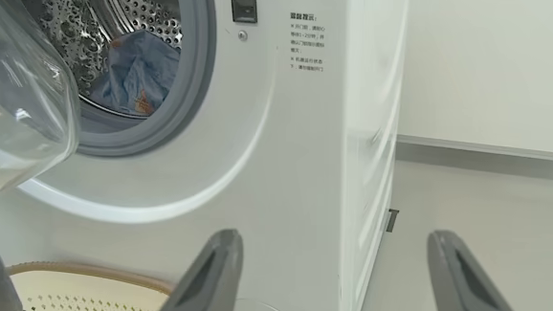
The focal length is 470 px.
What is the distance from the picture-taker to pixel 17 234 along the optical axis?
2.178 feet

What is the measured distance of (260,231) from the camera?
52.3 cm

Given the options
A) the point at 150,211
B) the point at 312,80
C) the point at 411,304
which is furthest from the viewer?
the point at 411,304

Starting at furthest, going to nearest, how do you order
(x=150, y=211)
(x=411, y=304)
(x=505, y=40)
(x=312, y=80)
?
(x=505, y=40)
(x=411, y=304)
(x=150, y=211)
(x=312, y=80)

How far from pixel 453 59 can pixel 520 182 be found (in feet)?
1.163

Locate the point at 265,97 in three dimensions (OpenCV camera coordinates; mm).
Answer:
(-9, -55, 468)

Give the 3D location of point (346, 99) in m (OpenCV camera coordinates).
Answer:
(0.065, -0.050, 0.432)

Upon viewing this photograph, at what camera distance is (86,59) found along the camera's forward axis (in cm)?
72.0

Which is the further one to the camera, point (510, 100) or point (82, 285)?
point (510, 100)

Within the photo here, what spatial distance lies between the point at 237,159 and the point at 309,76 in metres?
0.129

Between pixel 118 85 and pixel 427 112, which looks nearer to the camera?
pixel 118 85

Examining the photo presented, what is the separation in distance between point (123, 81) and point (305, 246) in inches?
14.33

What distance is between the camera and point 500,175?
113.2cm

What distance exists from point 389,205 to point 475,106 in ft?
0.965

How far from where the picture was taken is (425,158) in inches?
48.88

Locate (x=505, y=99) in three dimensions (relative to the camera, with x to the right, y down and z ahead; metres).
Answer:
(0.505, -0.126, 1.014)

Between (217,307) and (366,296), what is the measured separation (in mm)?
739

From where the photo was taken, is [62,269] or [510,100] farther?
[510,100]

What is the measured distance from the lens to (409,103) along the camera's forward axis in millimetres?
1088

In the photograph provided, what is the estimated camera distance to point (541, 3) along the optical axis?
0.921 meters

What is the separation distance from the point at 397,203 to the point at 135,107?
61.7 centimetres

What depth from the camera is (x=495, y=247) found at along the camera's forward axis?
0.876 meters

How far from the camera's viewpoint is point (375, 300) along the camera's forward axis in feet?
2.506
